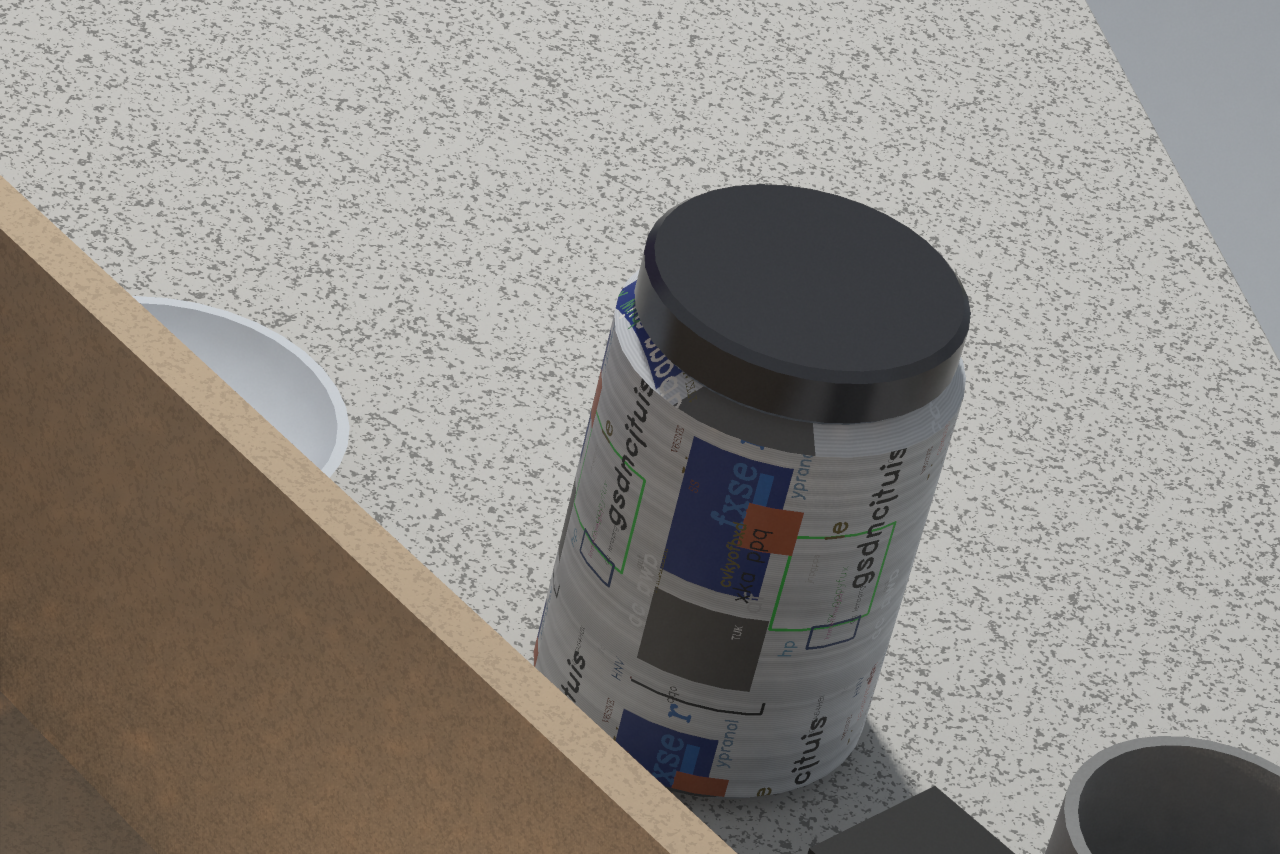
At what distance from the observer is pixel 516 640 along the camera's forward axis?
1033 millimetres

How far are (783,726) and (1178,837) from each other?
10.4cm

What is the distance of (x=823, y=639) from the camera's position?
96.9 cm

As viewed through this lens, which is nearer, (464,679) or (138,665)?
(464,679)

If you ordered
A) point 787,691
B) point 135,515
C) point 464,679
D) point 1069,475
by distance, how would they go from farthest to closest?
point 1069,475 → point 787,691 → point 135,515 → point 464,679

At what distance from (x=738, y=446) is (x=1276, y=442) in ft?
0.918

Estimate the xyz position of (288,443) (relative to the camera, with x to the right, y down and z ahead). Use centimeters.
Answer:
(-7.3, 0.3, 87.7)

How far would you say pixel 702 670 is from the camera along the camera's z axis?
0.970 metres

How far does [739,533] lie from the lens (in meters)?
0.946

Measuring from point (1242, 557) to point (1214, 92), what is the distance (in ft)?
2.493

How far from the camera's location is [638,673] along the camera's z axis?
977 millimetres

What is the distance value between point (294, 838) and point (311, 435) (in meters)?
0.184

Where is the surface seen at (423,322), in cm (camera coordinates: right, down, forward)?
(-5.8, -2.8, 113.2)

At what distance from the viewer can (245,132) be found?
1.188 meters

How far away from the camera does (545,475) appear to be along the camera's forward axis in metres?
1.089

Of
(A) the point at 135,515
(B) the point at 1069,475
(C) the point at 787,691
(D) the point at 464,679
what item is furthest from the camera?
(B) the point at 1069,475

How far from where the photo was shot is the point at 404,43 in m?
1.243

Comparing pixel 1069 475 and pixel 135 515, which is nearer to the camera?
pixel 135 515

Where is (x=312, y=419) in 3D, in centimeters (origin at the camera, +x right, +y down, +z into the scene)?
(-8.3, -0.2, 106.3)

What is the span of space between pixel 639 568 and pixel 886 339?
0.261 ft

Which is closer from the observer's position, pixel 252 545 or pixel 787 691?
pixel 252 545

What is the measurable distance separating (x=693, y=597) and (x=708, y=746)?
4.3cm

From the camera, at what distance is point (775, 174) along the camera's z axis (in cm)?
122.6
